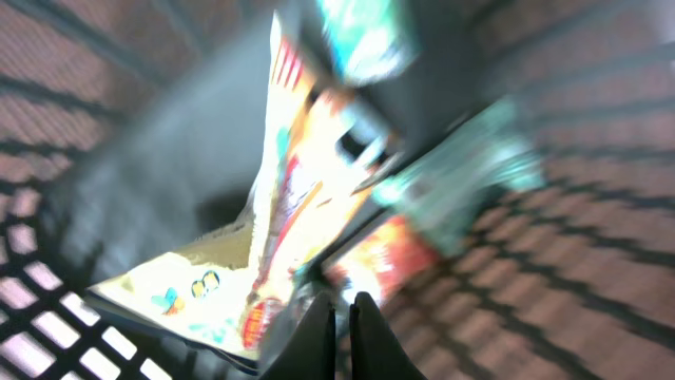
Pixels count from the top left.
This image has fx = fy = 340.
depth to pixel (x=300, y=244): 280 millimetres
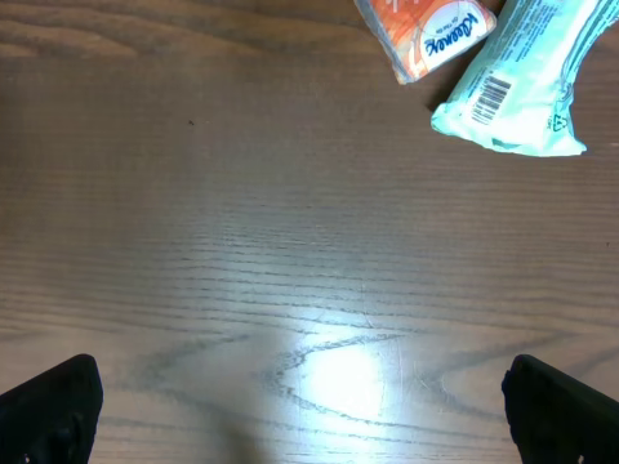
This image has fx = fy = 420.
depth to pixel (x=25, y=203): 265 millimetres
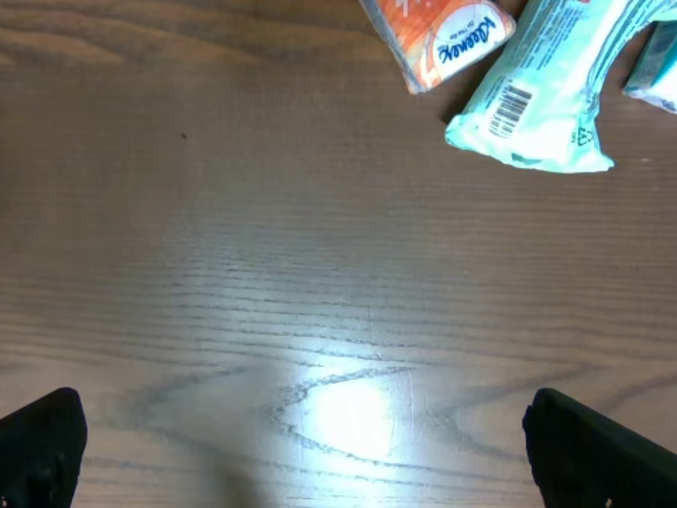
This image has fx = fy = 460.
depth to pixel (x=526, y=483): 321 millimetres
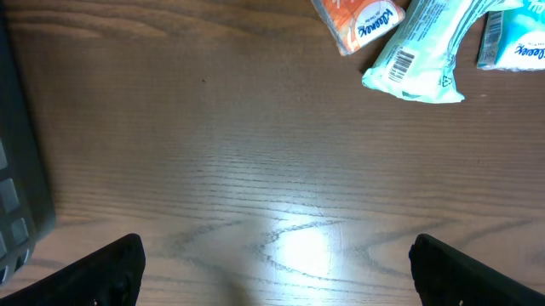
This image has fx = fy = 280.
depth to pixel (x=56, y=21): 245 millimetres
